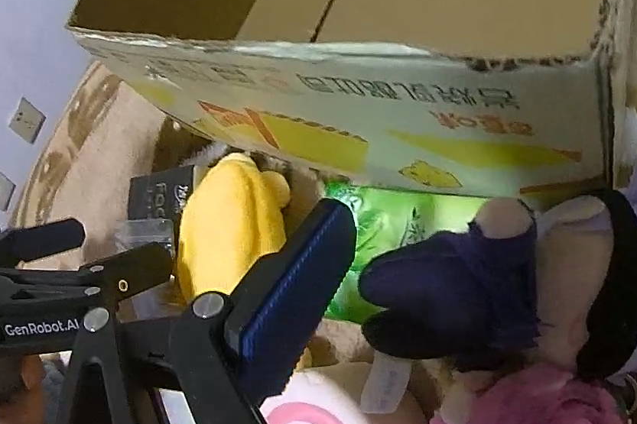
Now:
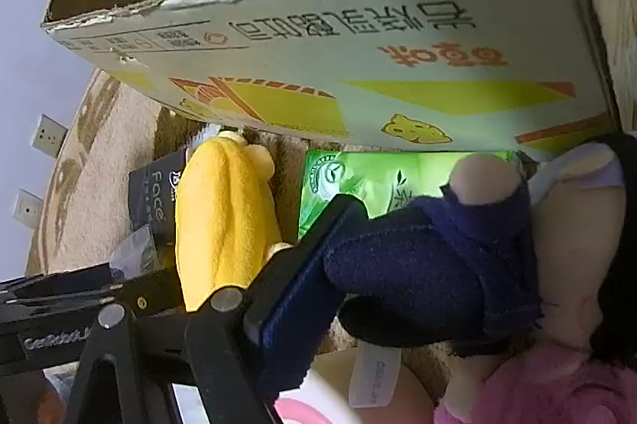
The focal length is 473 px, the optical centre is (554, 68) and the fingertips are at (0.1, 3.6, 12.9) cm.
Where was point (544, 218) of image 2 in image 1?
[545, 253]
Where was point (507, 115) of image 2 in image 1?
[518, 171]
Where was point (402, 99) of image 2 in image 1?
[430, 150]
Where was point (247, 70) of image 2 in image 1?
[290, 109]
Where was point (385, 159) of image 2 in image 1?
[402, 196]
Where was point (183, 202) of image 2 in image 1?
[199, 217]
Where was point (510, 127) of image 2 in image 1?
[518, 180]
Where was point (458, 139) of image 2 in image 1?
[468, 185]
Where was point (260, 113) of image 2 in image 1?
[281, 143]
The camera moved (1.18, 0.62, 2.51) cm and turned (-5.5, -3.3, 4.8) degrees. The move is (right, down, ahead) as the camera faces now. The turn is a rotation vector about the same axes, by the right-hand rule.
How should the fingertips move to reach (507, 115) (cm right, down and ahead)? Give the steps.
In image 1: (518, 171)
Lens distortion: small
With the camera's turn undone = (518, 171) rotated by (5.5, 3.3, -4.8) degrees = (552, 126)
Disparity in x = 552 − 507 = 45 px
Pixels from centre = 552 − 554 = -2 px
Depth = (focal length × move right − pixels from centre × move ahead) / disparity = (473 × 1.18 − (-2) × 2.51) / 45 = (558.14 − (-5.02)) / 45 = 563.16 / 45 = 12.5 cm
Right of the camera = (x − centre x) × depth / focal length = (507 − 554) × 12.5 / 473 = -1.2 cm
Down from the camera = (y − centre y) × depth / focal length = (115 − 68) × 12.5 / 473 = 1.2 cm
From the fingertips = (right, down, depth) − fingertips = (-1.2, 1.2, 12.5) − (0.1, 3.6, 12.9) = (-1.3, -2.4, -0.4) cm
Between the fingers? no
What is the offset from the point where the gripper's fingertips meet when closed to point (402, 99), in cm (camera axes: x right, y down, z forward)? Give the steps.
In image 1: (430, 150)
Lens distortion: small
With the camera's turn undone = (430, 150) rotated by (5.5, 3.3, -4.8) degrees = (465, 112)
Disparity in x = 465 − 402 = 63 px
Pixels from centre = 465 − 554 = -89 px
Depth = (focal length × move right − pixels from centre × move ahead) / disparity = (473 × 1.18 − (-89) × 2.51) / 63 = (558.14 − (-223.39)) / 63 = 781.53 / 63 = 12.4 cm
Right of the camera = (x − centre x) × depth / focal length = (402 − 554) × 12.4 / 473 = -4.0 cm
Down from the camera = (y − centre y) × depth / focal length = (99 − 68) × 12.4 / 473 = 0.8 cm
From the fingertips = (right, down, depth) − fingertips = (-4.0, 0.8, 12.4) − (0.1, 3.6, 12.9) = (-4.1, -2.8, -0.5) cm
Between the fingers? no
